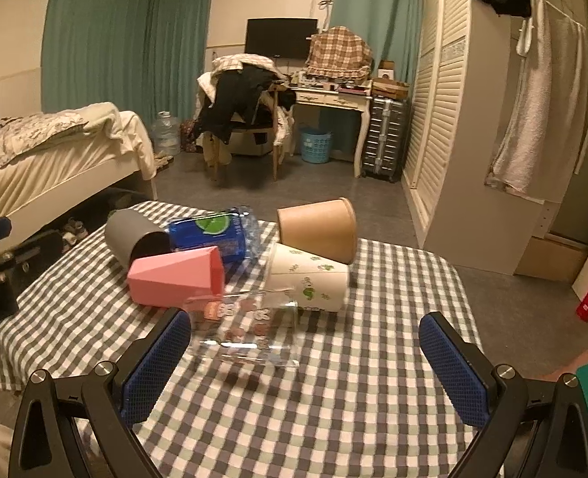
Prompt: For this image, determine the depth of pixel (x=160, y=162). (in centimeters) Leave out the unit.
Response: 212.9

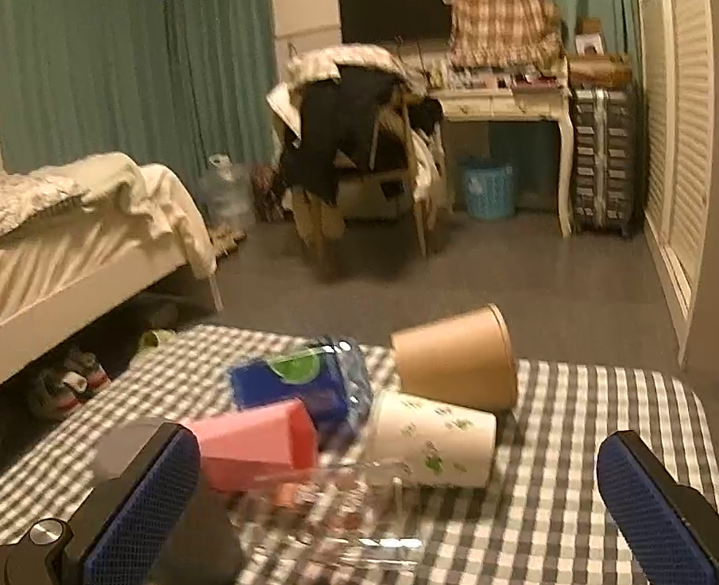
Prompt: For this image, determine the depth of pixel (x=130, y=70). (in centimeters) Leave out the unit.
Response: 294.5

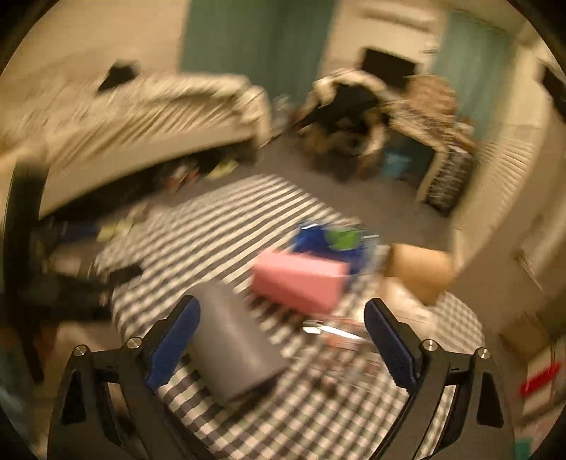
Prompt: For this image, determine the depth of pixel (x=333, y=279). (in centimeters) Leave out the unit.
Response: 20.9

